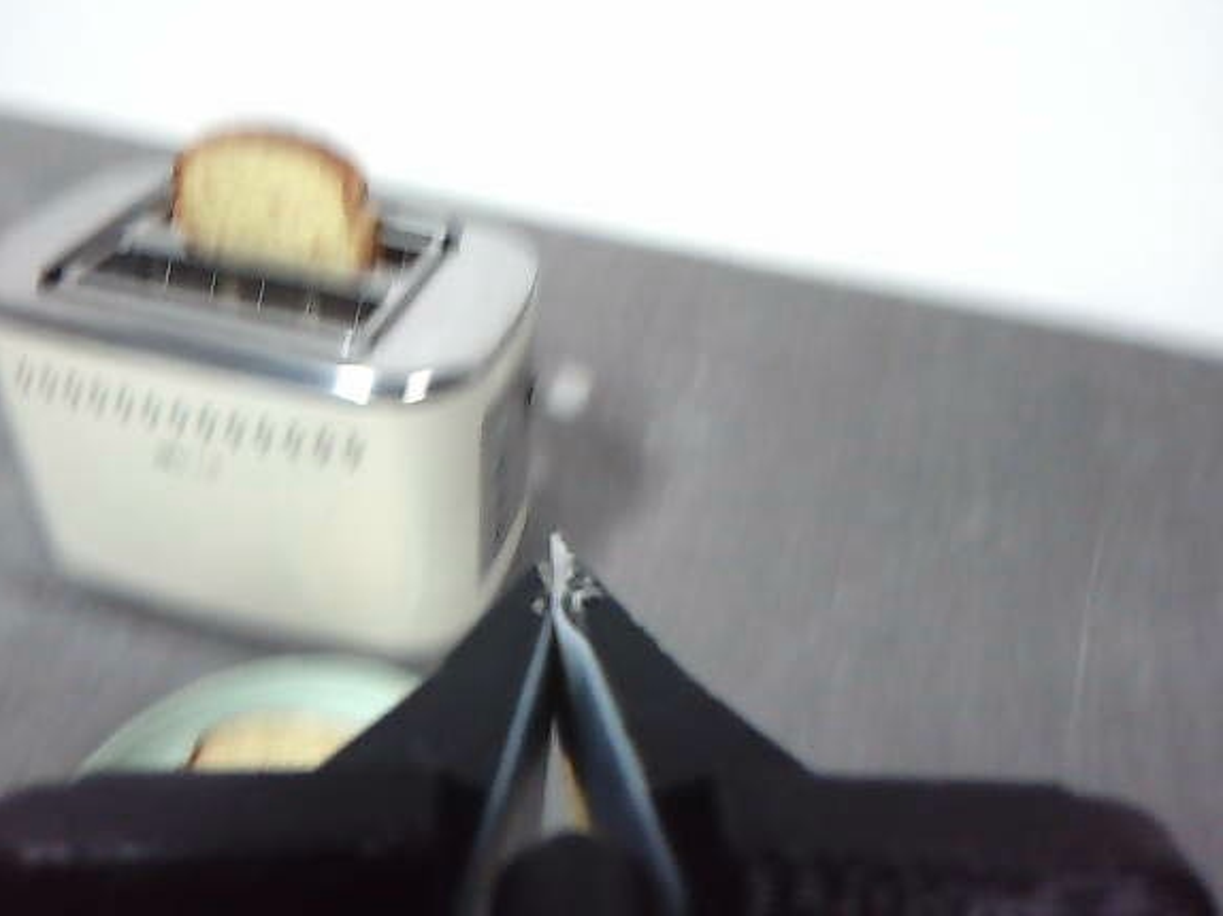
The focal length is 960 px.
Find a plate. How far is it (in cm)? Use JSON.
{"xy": [158, 733], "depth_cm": 43.1}
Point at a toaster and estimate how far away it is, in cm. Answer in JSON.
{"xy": [265, 427], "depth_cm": 40.1}
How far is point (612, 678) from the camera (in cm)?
9.6
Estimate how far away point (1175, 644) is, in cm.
52.6
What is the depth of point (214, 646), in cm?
49.7
